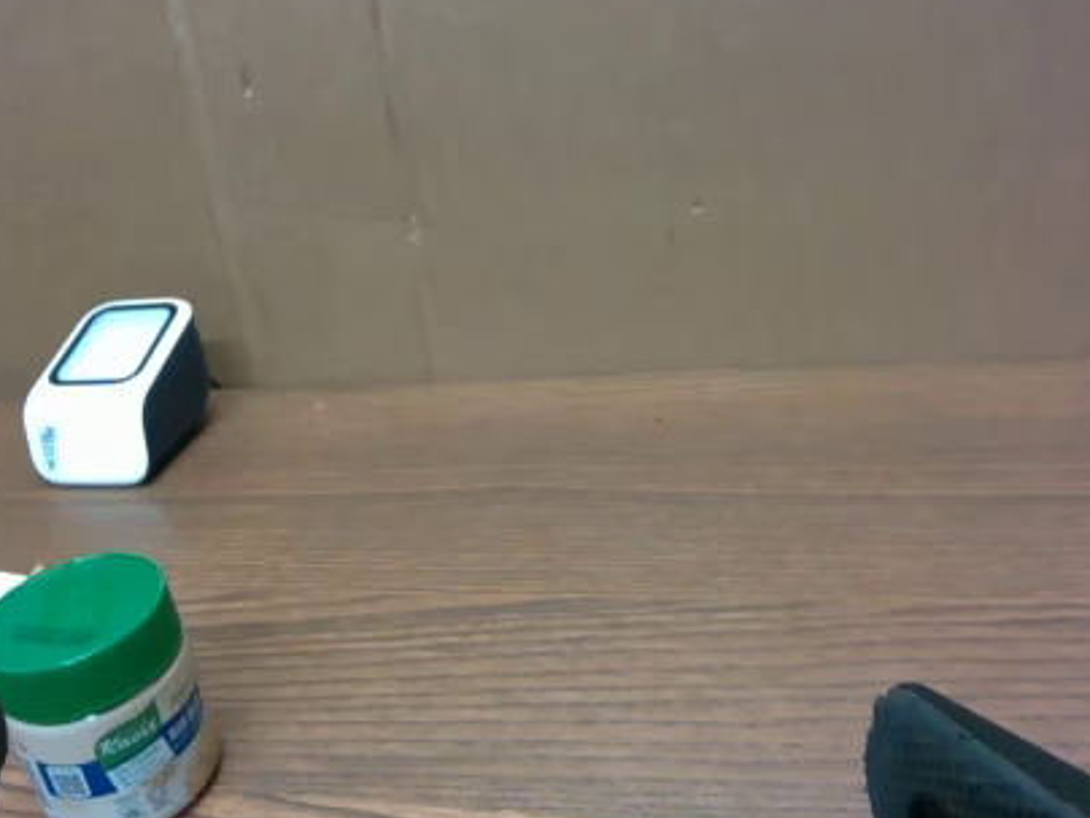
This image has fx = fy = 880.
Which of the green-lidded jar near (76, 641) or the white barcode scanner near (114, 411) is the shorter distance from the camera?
green-lidded jar

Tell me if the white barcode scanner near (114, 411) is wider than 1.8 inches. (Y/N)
Y

